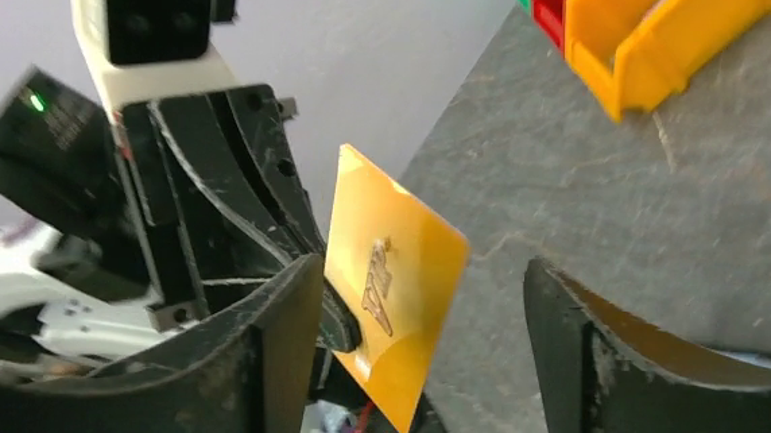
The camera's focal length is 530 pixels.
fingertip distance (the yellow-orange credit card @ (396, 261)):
0.8 cm
